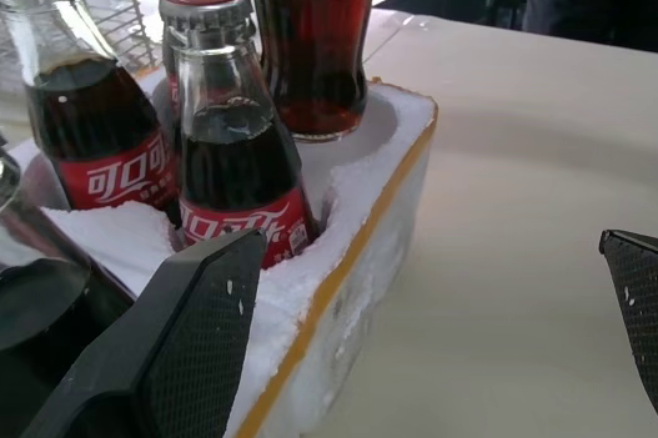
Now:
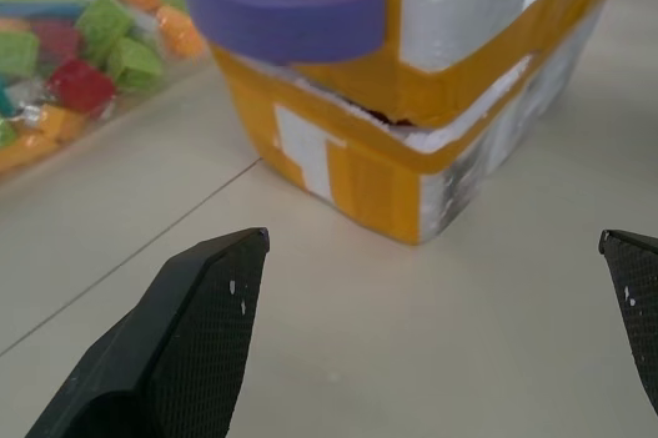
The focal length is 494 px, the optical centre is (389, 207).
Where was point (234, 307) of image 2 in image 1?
on the gripper
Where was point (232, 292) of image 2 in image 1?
on the gripper
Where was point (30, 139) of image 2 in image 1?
out of view
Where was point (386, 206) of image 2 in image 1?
out of view
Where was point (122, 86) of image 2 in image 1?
out of view
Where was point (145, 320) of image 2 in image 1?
on the gripper
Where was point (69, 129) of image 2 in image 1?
out of view
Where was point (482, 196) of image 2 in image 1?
out of view
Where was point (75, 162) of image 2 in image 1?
out of view
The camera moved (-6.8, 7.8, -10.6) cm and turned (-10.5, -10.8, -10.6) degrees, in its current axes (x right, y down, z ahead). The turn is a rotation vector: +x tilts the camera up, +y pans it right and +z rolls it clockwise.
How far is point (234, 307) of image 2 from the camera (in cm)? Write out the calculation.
Same point in image 1: it moves with the camera, so can't triangulate
Estimated depth: about 8.2 cm
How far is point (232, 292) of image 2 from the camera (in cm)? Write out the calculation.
Same point in image 1: it moves with the camera, so can't triangulate
Estimated depth: about 8.3 cm
